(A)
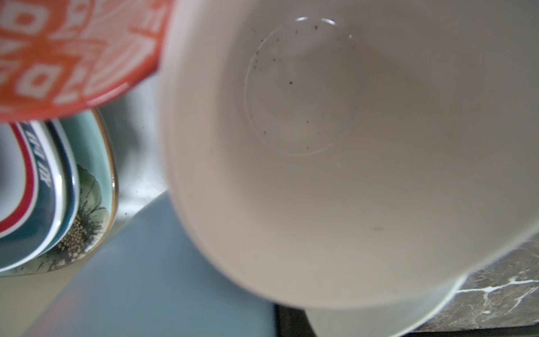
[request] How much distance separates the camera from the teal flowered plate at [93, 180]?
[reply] 10.5 cm
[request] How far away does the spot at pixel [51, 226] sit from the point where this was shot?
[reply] 10.2 cm
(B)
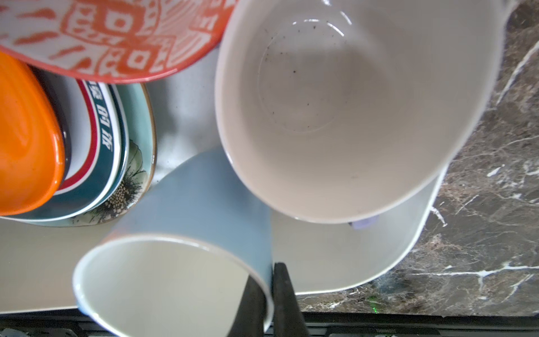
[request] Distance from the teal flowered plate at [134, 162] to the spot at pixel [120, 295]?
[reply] 8.3 cm
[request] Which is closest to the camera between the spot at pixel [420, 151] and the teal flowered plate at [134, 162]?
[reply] the spot at pixel [420, 151]
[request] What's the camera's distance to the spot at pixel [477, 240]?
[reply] 22.5 cm
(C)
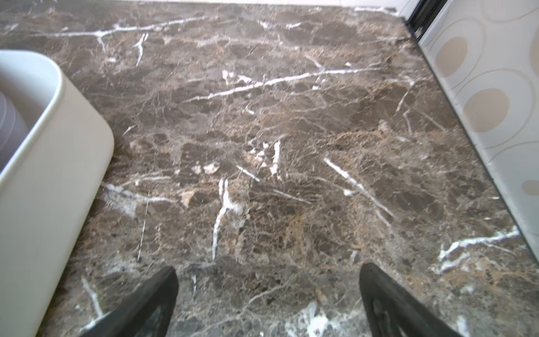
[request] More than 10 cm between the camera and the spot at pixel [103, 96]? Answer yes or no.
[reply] yes
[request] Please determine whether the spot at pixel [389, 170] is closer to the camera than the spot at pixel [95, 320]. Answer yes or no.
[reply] no
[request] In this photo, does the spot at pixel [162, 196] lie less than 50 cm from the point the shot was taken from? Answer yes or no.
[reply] yes
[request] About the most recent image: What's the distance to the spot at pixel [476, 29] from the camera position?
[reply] 28.3 cm
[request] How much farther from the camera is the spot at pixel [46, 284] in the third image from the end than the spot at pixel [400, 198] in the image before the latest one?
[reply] 5.7 cm
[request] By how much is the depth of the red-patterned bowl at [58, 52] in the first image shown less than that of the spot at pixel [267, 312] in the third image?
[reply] 10.3 cm
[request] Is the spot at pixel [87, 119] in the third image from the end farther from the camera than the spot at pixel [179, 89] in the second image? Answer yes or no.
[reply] no
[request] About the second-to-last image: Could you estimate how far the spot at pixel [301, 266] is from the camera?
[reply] 14.4 cm
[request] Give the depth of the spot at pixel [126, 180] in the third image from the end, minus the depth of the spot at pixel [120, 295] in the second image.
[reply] 3.0 cm
